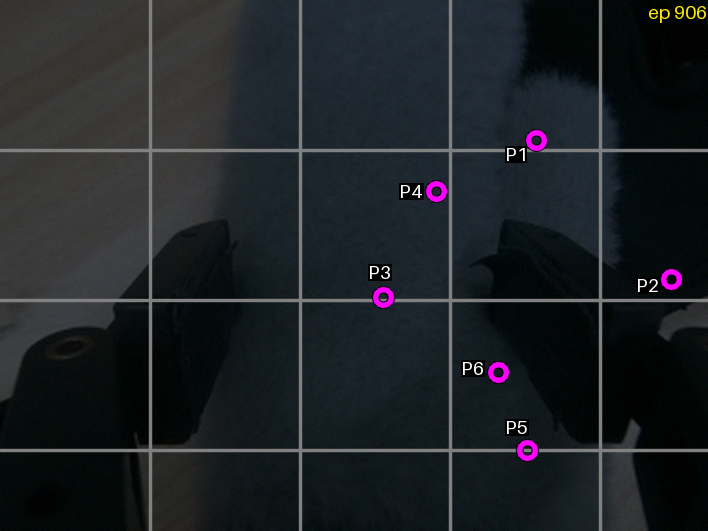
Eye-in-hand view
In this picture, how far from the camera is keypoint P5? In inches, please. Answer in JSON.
{"value_in": 4}
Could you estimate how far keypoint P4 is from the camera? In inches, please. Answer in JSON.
{"value_in": 5}
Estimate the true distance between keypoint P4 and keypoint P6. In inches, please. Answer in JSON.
{"value_in": 2}
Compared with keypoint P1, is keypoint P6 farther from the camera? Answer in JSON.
{"value": false}
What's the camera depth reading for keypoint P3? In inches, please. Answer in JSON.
{"value_in": 5}
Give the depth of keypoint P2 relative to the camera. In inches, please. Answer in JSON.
{"value_in": 5}
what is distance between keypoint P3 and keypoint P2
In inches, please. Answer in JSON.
{"value_in": 3}
